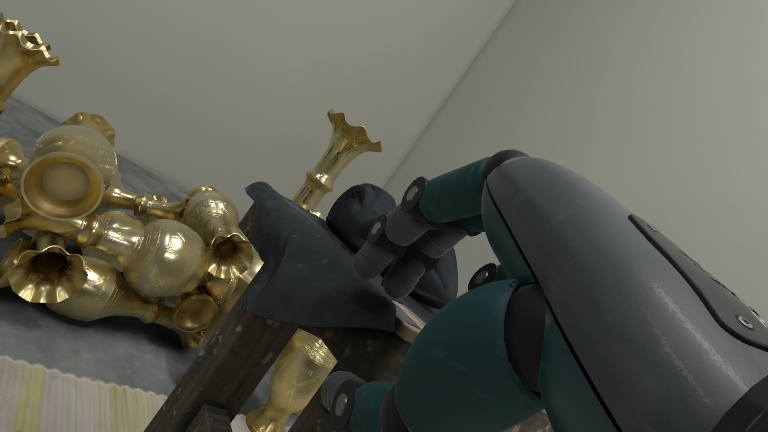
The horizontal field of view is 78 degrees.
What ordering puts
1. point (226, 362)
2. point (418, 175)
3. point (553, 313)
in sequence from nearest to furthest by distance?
1. point (553, 313)
2. point (226, 362)
3. point (418, 175)

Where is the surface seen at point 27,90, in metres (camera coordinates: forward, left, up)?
(1.430, 1.082, 0.381)

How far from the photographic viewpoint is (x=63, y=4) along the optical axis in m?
1.401

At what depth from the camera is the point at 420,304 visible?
280mm

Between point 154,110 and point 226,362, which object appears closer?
point 226,362

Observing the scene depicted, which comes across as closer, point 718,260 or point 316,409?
point 316,409

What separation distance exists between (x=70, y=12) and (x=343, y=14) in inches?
36.02

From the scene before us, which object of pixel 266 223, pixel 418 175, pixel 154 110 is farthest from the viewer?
pixel 418 175

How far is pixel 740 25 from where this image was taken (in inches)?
57.70

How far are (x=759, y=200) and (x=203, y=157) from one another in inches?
68.71

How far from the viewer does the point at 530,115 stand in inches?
73.13

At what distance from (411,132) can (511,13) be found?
0.743m

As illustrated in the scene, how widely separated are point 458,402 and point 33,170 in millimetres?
572

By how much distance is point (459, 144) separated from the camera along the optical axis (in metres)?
2.047

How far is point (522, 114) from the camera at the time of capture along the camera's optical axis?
1.888m

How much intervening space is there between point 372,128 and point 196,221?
1.398 metres

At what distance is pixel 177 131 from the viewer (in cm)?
169.1

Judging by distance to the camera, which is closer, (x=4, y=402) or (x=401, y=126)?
(x=4, y=402)

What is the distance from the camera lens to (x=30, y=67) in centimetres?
52.5

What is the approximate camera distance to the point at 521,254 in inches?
4.12

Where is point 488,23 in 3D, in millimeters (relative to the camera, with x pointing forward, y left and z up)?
(2231, -495, 912)

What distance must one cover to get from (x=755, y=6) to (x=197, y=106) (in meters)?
1.858

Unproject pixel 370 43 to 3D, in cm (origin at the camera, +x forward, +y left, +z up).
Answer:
(195.6, 5.6, 71.6)
